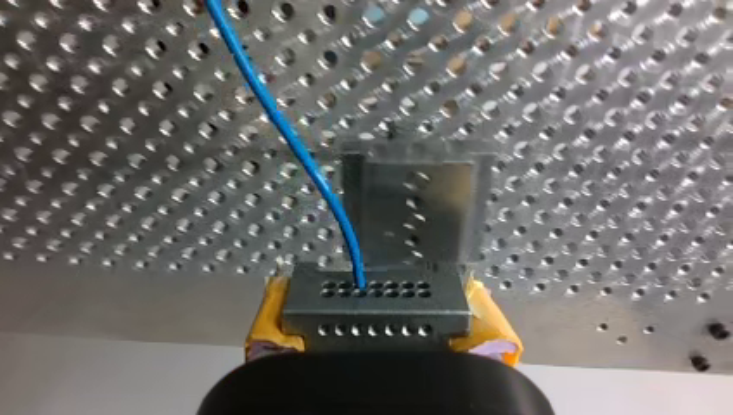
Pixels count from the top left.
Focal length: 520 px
Input: What's the depth of the connector near x=376, y=303 in this frame, in meters? Answer in a sentence.
Output: From the viewpoint of this photo, the connector near x=376, y=303 is 0.115 m away.
Input: i need the depth for the table near x=130, y=173
In meters, please. Answer in a sentence.
Output: From the lens, the table near x=130, y=173 is about 0.283 m away.
Input: Check whether the distance from the camera to the point at x=166, y=161 exceeds 0.1 m.
Output: Yes
